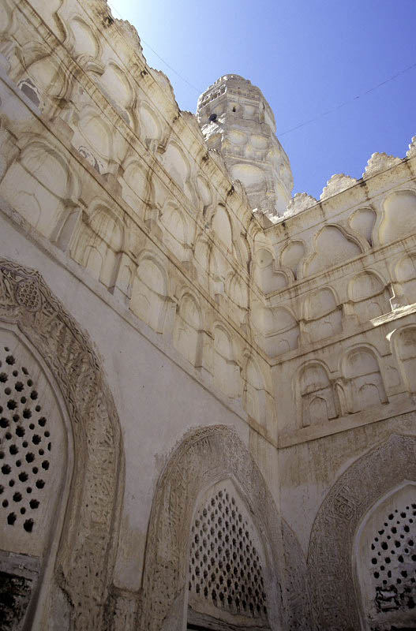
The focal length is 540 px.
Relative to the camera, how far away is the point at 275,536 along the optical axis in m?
6.72

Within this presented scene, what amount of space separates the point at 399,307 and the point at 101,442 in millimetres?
5213

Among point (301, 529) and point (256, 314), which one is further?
point (256, 314)

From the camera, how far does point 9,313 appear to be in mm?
4117

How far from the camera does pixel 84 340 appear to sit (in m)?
4.80

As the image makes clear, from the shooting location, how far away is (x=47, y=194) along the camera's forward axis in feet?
17.6

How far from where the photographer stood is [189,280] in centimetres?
728

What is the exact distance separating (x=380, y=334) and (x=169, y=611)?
4.88m

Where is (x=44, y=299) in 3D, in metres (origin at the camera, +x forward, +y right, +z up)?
(4.52, -1.38, 0.14)

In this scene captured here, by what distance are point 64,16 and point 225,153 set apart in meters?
9.18

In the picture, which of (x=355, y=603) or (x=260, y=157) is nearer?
(x=355, y=603)

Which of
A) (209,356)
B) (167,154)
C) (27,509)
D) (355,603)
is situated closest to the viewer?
(27,509)

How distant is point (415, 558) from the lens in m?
5.92

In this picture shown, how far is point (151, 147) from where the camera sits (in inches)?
318

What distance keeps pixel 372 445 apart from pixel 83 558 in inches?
166

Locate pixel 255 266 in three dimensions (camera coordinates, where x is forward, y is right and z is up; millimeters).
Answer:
(10156, 898, 921)

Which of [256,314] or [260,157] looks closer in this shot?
[256,314]

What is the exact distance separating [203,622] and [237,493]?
5.28 feet

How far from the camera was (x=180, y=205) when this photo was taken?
810 centimetres

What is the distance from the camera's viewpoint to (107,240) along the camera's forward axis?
6.01 meters

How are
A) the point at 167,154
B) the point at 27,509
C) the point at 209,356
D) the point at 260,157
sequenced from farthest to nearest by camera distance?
the point at 260,157, the point at 167,154, the point at 209,356, the point at 27,509

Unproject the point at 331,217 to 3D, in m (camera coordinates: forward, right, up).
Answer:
(10.18, 2.36, 1.87)

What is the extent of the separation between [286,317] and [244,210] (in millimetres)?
2439
